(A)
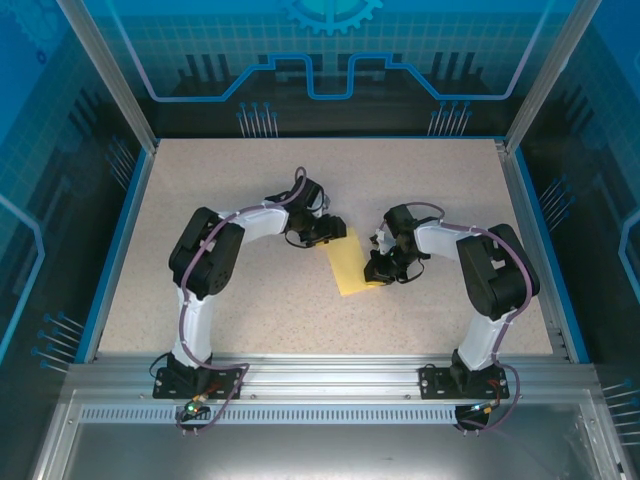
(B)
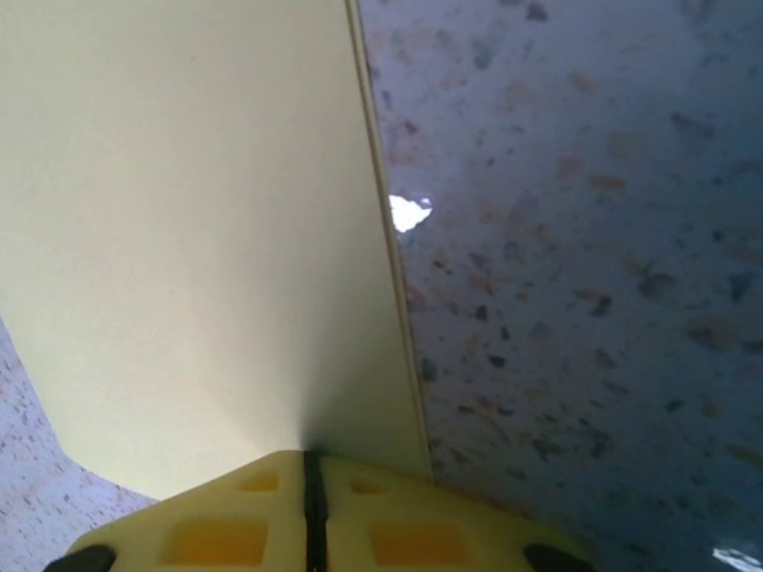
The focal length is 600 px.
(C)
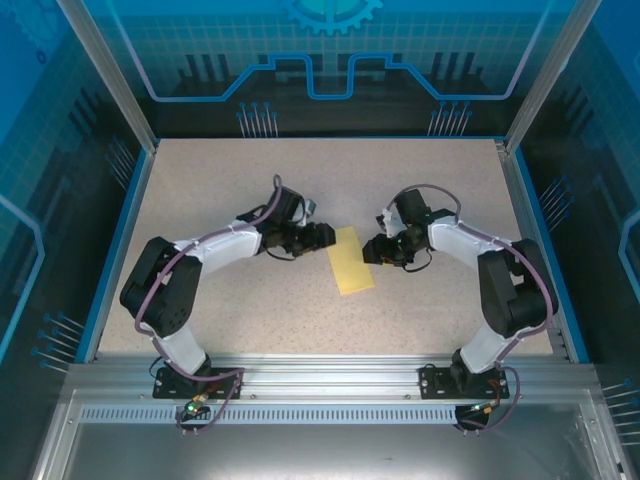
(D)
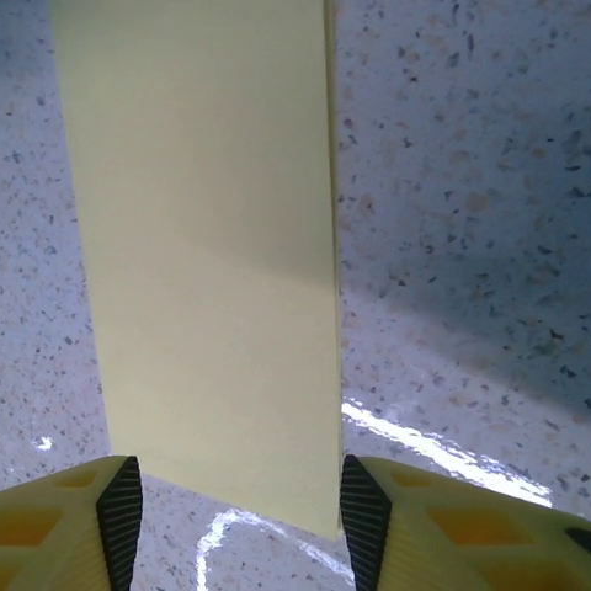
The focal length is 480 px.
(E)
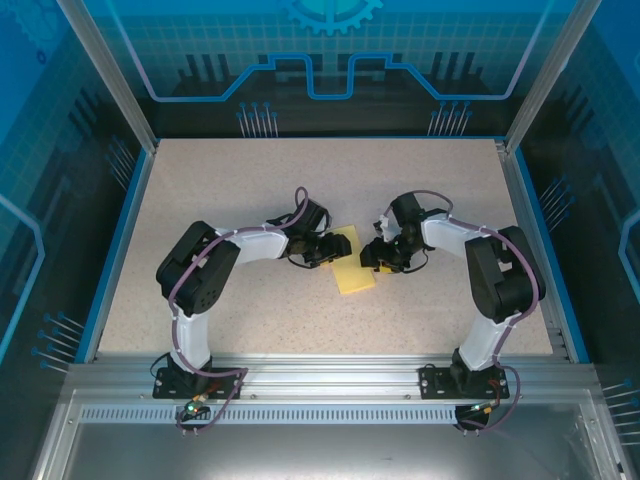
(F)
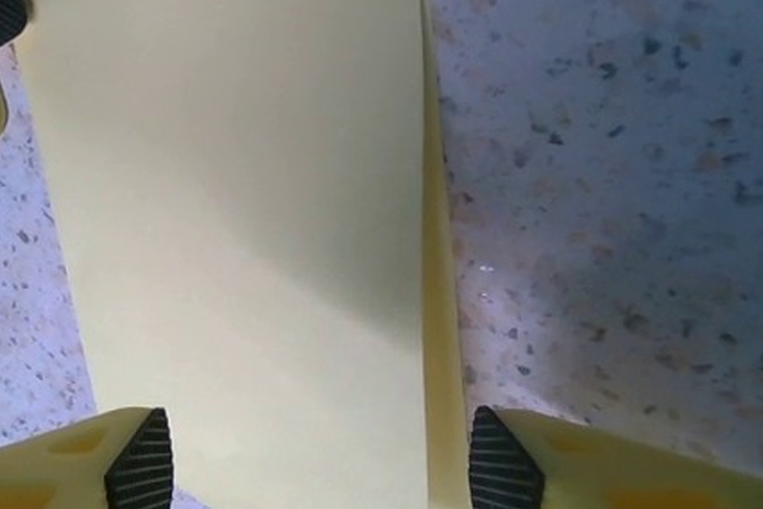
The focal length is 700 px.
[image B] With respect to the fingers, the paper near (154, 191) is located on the left.
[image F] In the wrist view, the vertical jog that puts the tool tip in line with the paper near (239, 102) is 3cm up.
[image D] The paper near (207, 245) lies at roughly 15cm from the camera.
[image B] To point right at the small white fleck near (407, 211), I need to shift 1cm right and 5cm up.
